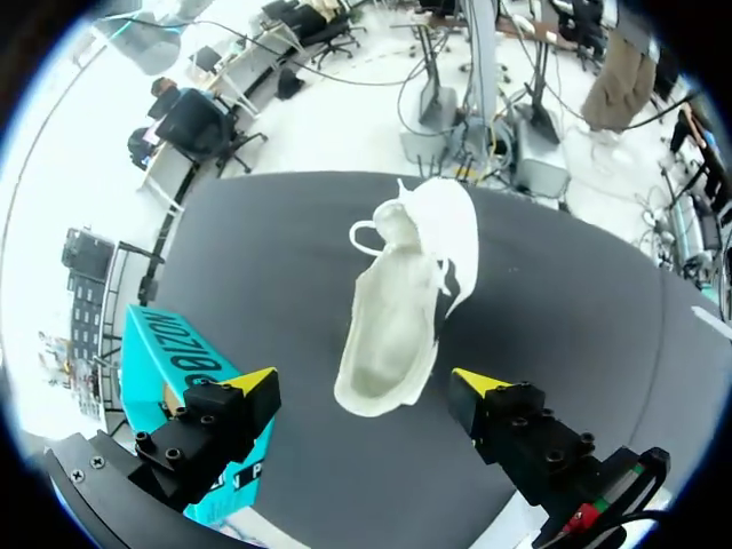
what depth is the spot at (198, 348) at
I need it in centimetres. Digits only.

37.0

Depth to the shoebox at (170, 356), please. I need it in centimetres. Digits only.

28.0

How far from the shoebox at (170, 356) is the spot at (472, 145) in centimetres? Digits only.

131.4

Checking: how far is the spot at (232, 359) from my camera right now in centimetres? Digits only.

38.2

